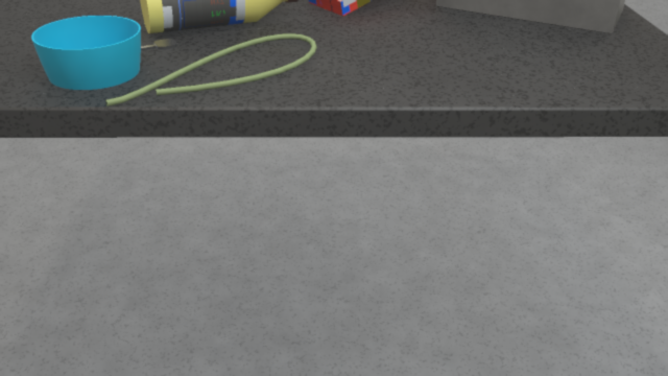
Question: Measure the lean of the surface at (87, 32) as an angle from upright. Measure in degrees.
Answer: roughly 8°

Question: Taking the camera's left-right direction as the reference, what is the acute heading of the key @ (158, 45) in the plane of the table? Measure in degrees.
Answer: roughly 30°

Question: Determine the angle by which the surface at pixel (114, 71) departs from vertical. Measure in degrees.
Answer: roughly 10°

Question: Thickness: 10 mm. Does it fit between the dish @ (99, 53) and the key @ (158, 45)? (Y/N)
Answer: Y

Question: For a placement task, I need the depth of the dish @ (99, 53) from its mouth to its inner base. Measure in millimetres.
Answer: roughly 37 mm

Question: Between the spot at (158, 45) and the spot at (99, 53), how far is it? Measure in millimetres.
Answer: roughly 117 mm

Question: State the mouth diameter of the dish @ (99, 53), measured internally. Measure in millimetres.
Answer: roughly 94 mm

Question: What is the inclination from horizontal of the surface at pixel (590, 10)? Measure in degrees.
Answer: roughly 90°

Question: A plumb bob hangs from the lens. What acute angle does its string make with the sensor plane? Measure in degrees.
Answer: roughly 32°

